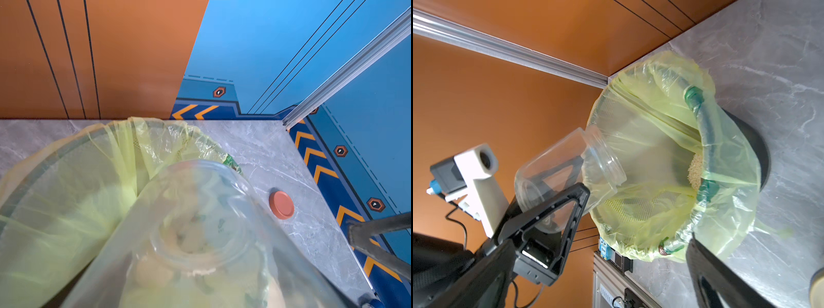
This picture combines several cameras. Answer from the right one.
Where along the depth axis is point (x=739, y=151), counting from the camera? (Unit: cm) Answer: ~16.7 cm
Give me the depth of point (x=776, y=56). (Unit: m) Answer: ~0.343 m
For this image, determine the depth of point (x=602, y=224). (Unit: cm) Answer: ~27.4 cm
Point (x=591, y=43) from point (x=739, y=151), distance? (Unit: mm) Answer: ~554 mm
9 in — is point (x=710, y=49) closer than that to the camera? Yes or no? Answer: No
